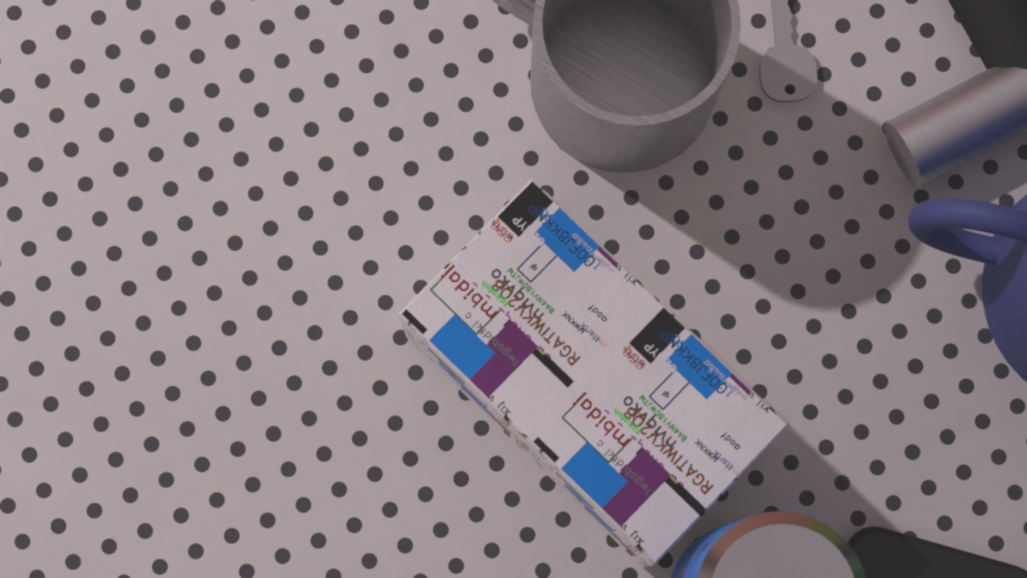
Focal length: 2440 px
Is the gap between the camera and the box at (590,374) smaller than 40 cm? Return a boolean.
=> false
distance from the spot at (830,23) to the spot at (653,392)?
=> 18 cm
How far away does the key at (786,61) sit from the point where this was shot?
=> 90 cm
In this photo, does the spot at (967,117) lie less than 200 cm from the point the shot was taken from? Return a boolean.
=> true
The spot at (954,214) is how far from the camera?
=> 81 cm
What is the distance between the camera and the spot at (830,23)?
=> 90 cm
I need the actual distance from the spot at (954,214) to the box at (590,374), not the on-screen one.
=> 13 cm
